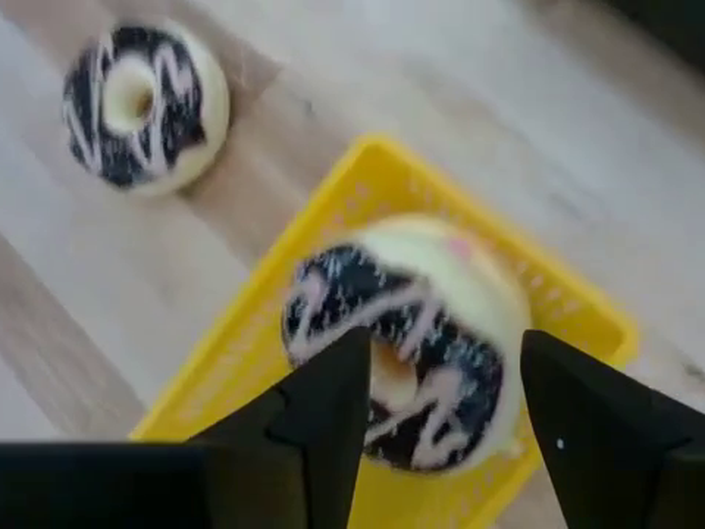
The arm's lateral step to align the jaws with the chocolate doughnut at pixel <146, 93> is 130 millimeters to the left.
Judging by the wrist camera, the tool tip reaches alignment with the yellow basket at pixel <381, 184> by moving up.
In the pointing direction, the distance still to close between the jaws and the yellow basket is 77 millimeters.
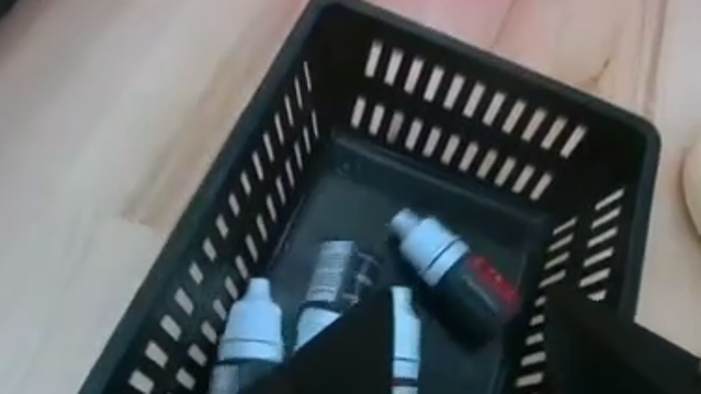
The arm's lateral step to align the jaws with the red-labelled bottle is 7 millimeters to the right.
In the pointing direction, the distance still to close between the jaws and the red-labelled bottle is 70 millimeters.
